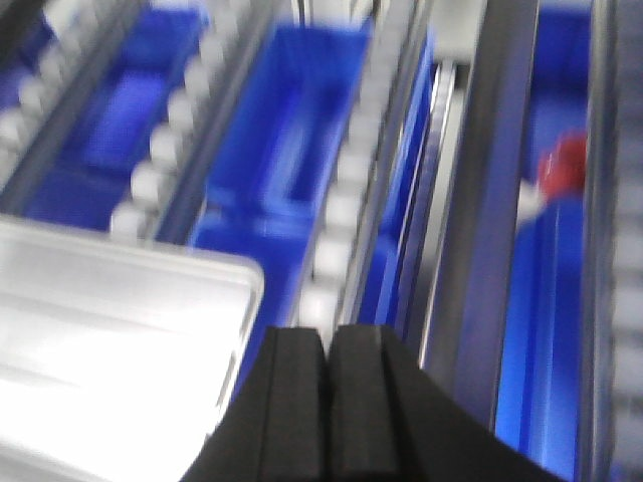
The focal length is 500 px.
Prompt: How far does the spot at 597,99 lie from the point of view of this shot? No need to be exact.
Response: 352 mm

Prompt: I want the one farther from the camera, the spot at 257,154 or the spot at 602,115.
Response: The spot at 257,154

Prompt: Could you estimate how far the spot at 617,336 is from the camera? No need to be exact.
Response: 307 mm

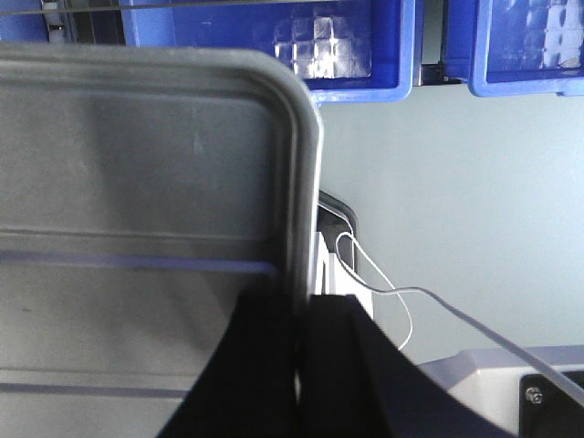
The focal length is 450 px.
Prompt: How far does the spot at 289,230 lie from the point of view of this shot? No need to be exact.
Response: 119 mm

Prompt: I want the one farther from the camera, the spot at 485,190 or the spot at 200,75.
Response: The spot at 485,190

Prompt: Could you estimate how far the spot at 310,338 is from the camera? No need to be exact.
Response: 101 mm

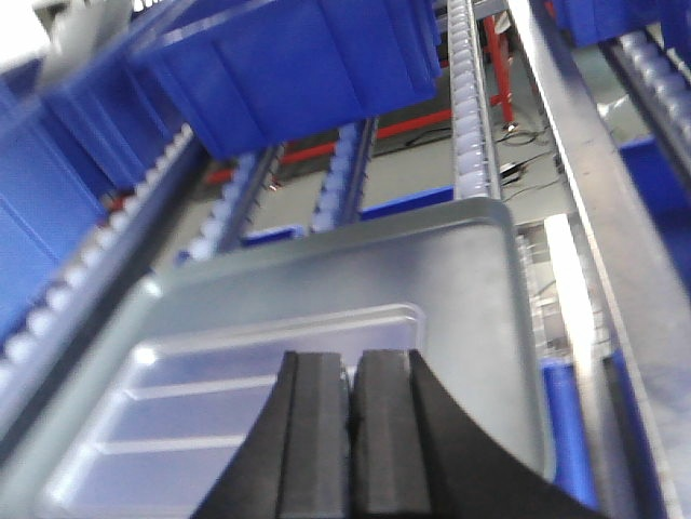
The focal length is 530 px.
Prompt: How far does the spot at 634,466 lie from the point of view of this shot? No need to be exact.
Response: 267 mm

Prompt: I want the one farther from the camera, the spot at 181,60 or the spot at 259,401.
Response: The spot at 181,60

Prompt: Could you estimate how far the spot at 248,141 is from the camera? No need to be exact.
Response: 722 mm

